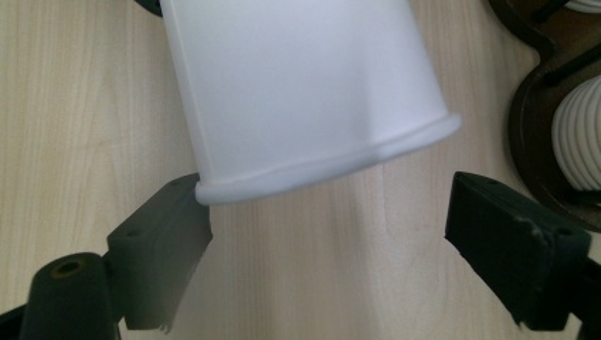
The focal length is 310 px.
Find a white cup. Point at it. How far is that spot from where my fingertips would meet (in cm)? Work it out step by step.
Where the fingertips would meet: at (324, 193), depth ≈ 11.2 cm
White cup: at (312, 95), depth ≈ 6.0 cm
Forward = object depth - fingertip depth = 6.0 - 11.2 = -5.2 cm
Right of the fingertips ≈ -0.6 cm
Down from the fingertips ≈ -2.3 cm
Total distance = √(forward² + right² + down²) = √((-5.2)² + (-0.6)² + (-2.3)²) = 5.7 cm
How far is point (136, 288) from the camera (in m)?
0.060
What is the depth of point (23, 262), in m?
0.170
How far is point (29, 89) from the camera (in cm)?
18.4
